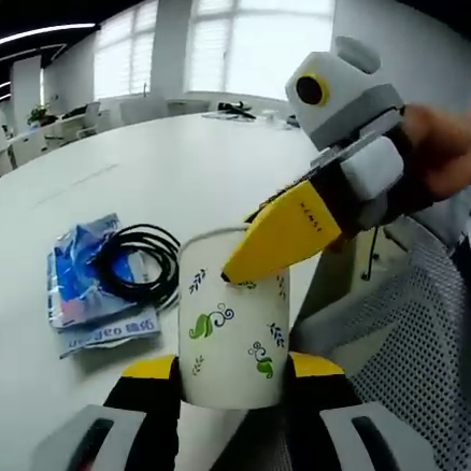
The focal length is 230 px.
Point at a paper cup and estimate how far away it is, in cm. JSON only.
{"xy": [232, 325], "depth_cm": 9.3}
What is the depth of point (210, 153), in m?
0.654
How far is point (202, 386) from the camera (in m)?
0.086
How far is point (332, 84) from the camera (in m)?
0.101
